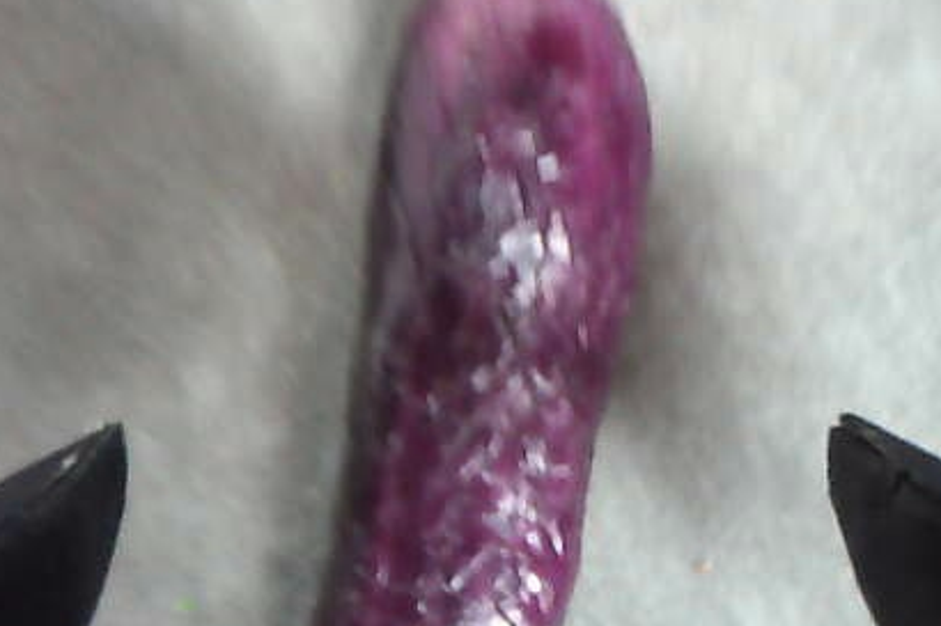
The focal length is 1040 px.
distance from fingertips to the eggplant at (499,429)? Answer: 0.012 m
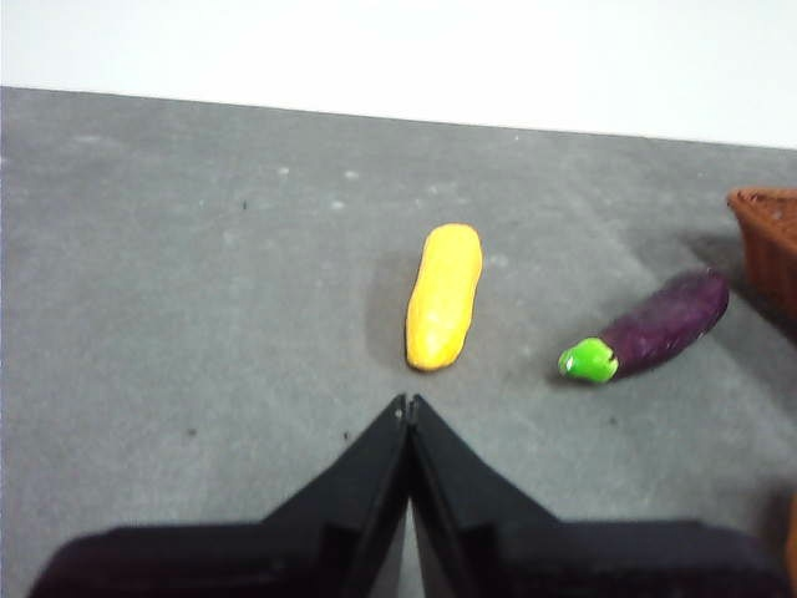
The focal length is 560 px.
distance from fingertips to the purple eggplant at (653,327)? Answer: 0.252 m
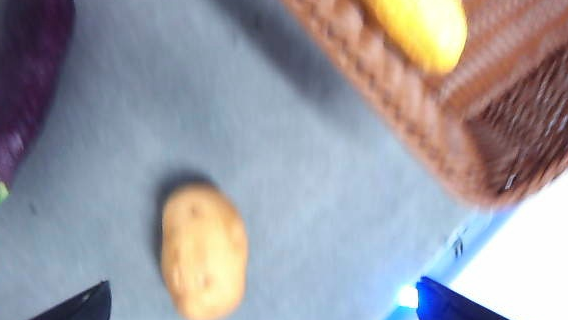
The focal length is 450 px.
distance from fingertips to the orange-brown potato at (203,251)? Answer: 0.162 m
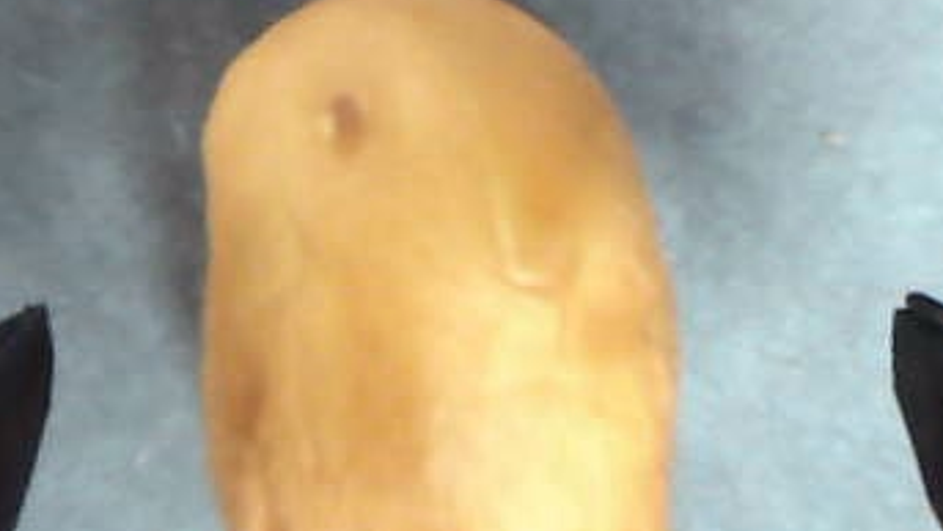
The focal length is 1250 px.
distance from fingertips to the orange-brown potato at (435,350)? Answer: 0.004 m
